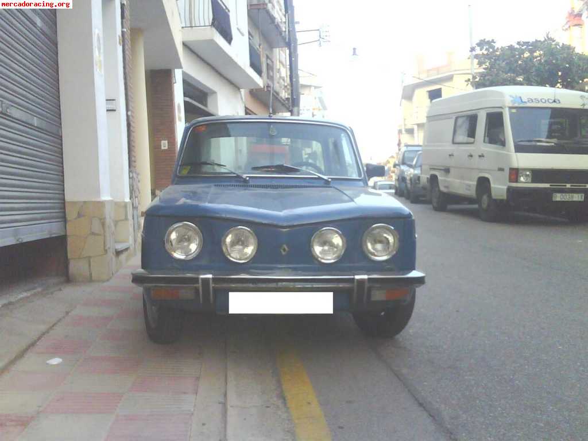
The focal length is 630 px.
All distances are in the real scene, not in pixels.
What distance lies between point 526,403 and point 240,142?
2.89 metres

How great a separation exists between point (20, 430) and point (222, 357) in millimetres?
1471

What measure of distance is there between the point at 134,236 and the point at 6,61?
11.8 ft

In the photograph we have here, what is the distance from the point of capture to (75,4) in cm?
625

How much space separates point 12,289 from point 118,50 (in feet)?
11.5

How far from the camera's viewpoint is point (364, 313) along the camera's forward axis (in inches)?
184

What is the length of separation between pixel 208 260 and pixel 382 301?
3.55 feet

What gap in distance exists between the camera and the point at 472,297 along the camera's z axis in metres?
6.07

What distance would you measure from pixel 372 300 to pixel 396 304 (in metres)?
0.21

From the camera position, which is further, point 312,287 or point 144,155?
point 144,155

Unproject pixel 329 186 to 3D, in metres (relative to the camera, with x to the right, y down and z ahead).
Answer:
(0.27, -0.26, 4.80)

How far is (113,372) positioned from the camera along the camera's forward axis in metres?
3.79

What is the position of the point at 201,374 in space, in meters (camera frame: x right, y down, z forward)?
(-0.55, 0.92, 3.80)

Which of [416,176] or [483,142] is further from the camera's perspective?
[416,176]

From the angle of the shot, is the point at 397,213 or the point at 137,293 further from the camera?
the point at 137,293

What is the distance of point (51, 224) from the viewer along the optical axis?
6012 mm

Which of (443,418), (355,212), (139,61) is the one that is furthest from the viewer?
(139,61)

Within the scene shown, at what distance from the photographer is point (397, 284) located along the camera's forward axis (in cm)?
379

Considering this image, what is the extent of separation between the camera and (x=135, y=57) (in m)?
11.1

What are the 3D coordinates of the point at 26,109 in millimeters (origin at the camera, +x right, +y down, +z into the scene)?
(-2310, -960, 5484)

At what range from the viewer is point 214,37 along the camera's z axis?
14484mm

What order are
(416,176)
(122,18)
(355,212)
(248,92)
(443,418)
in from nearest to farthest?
(443,418) < (355,212) < (122,18) < (416,176) < (248,92)

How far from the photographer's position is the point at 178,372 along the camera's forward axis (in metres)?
3.81
